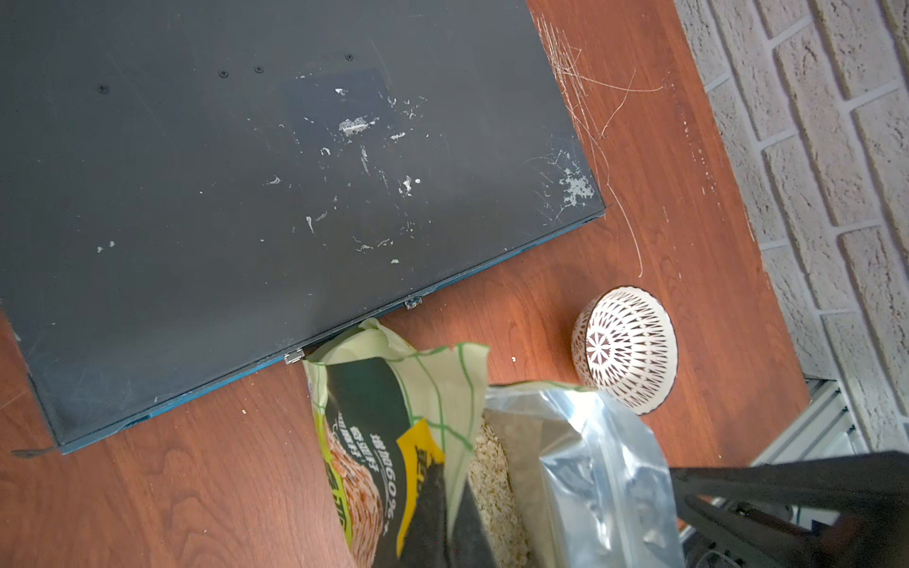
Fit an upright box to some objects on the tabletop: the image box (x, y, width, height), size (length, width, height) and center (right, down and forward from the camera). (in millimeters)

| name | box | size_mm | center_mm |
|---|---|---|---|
| white patterned bowl | [571, 286, 107, 129] | [110, 102, 50] | [169, 64, 336] |

